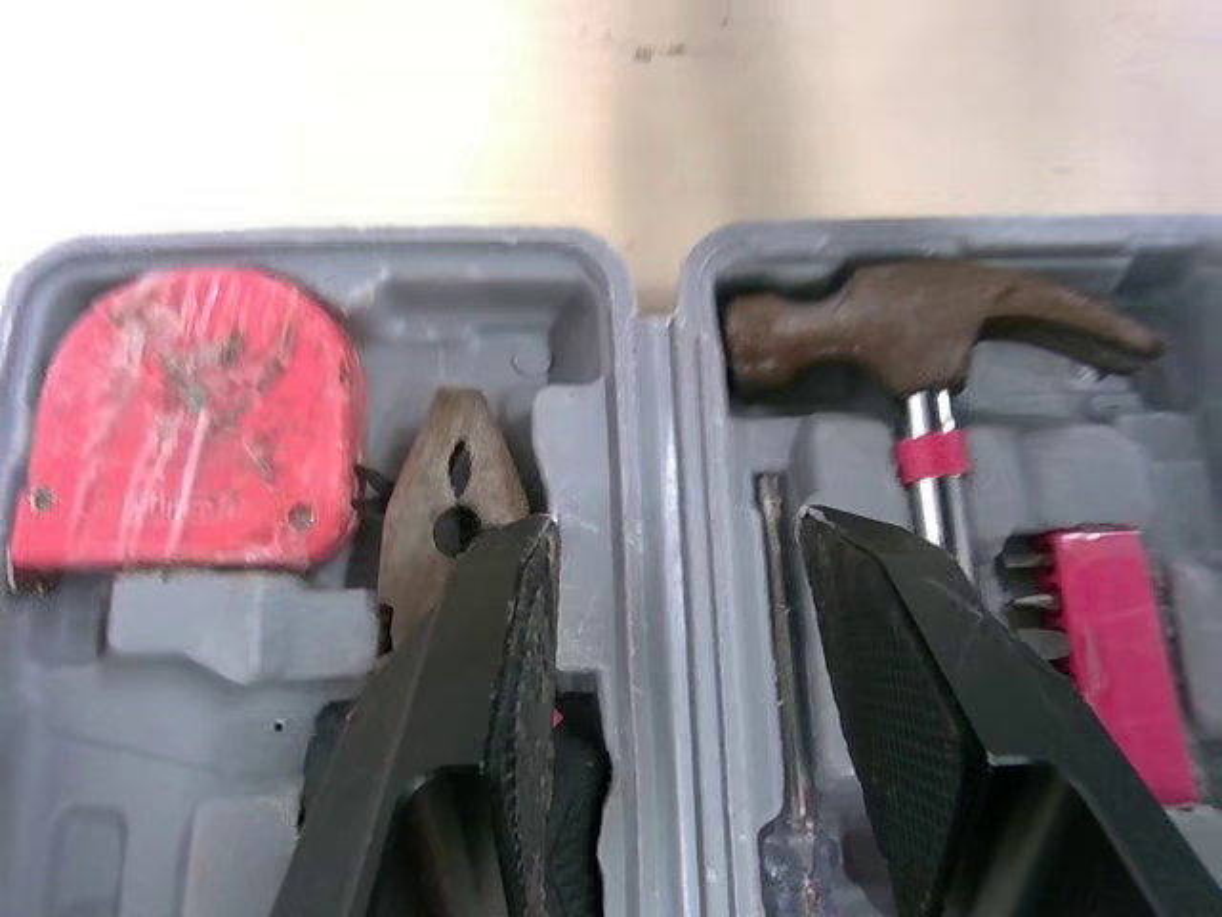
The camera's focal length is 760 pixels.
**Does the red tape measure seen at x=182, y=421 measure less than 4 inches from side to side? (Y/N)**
Y

